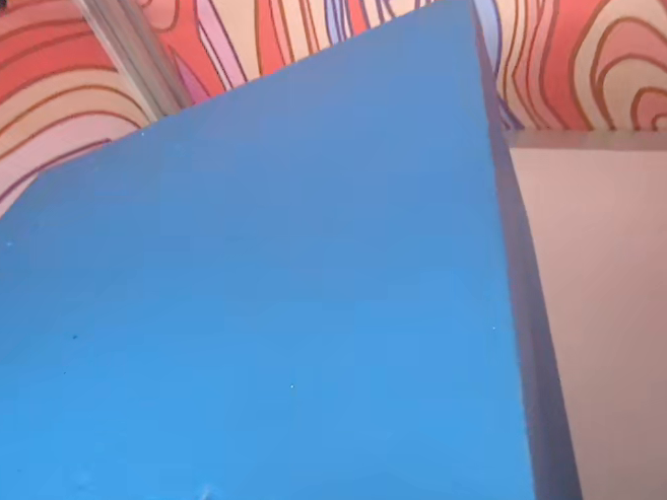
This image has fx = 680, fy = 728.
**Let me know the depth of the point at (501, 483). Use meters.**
Roughly 0.111 m.

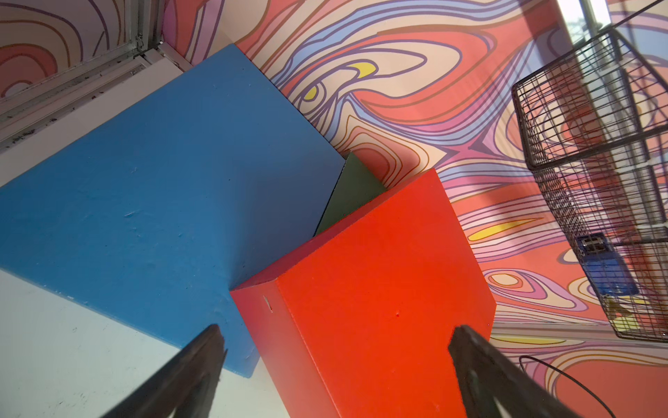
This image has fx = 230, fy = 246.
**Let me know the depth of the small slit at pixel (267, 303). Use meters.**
Roughly 0.191 m.

